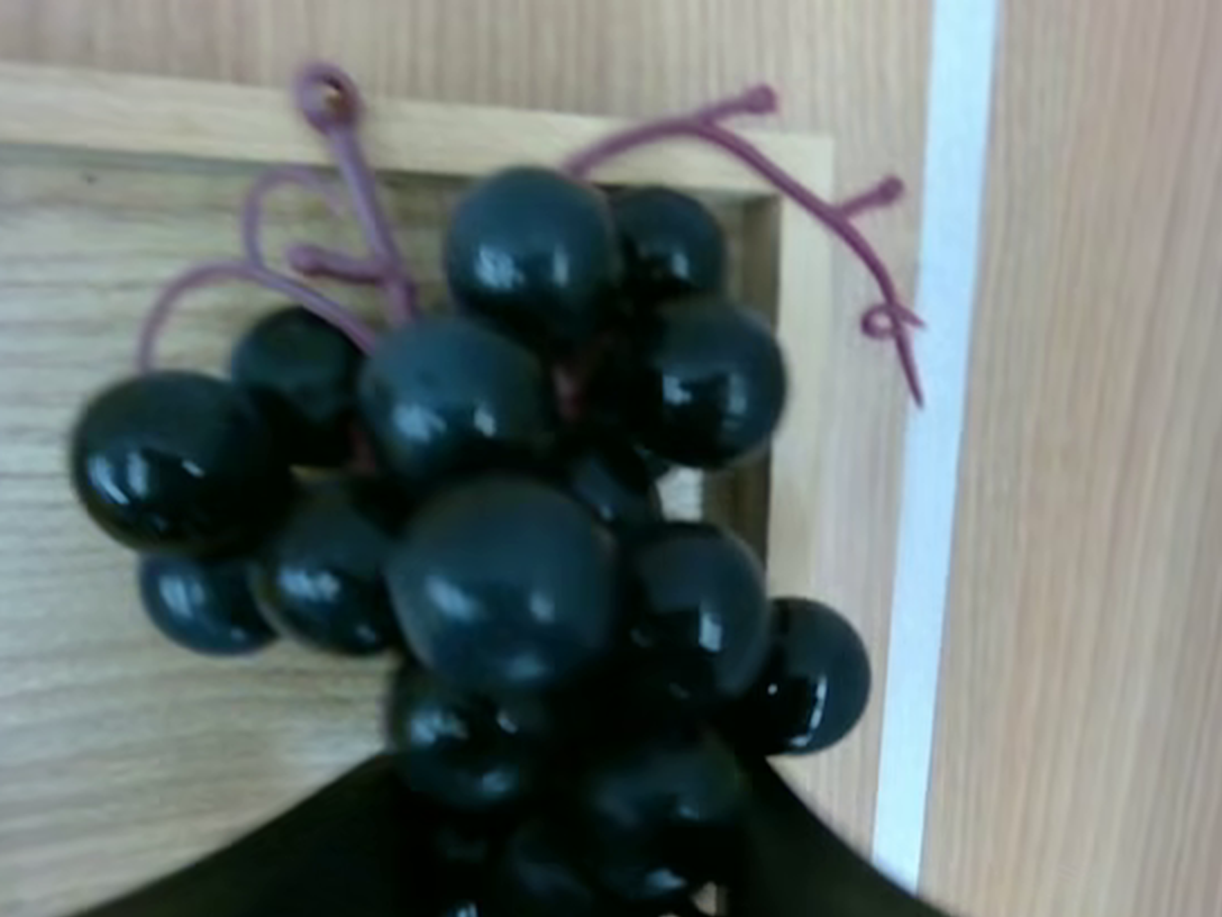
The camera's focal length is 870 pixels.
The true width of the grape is 2.1 cm.
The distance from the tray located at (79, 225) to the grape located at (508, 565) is 8.4 cm.
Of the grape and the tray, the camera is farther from the tray.
